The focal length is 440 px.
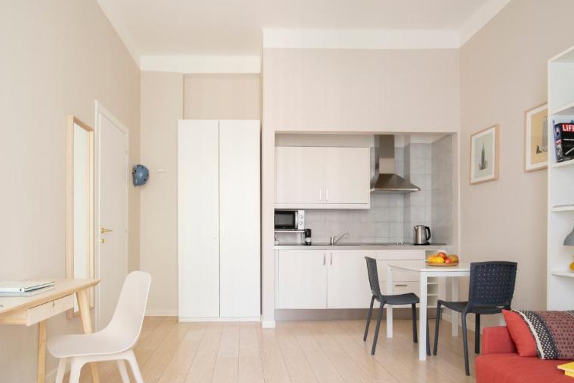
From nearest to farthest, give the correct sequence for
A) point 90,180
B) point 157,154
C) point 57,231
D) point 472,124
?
point 57,231
point 90,180
point 472,124
point 157,154

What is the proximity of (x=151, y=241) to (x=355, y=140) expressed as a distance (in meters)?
2.77

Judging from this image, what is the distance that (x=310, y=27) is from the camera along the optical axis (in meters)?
4.80

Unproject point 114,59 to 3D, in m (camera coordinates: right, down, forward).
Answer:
(-1.69, -1.30, 4.45)

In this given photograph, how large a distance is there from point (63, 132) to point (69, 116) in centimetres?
15

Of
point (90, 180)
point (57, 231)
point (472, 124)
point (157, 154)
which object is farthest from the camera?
point (157, 154)

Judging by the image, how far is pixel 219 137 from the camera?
196 inches

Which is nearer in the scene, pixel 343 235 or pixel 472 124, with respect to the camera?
pixel 472 124

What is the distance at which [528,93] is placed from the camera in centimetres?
350

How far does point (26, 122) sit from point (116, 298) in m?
2.30

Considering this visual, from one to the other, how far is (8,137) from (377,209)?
418cm

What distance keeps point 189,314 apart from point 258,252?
1.02m

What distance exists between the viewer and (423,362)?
330cm

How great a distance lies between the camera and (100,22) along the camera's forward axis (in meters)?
4.03

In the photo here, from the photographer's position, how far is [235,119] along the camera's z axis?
18.3 feet

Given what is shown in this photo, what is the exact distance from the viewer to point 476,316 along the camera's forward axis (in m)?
3.42

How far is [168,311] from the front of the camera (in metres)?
5.32

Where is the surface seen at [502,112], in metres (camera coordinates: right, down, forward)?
(1.92, -0.70, 3.88)

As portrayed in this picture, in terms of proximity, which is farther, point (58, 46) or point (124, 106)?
point (124, 106)

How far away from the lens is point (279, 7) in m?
4.36

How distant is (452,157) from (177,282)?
11.6ft

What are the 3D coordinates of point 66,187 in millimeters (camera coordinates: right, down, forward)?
(-1596, -24, 3254)

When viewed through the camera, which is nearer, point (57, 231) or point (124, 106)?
point (57, 231)
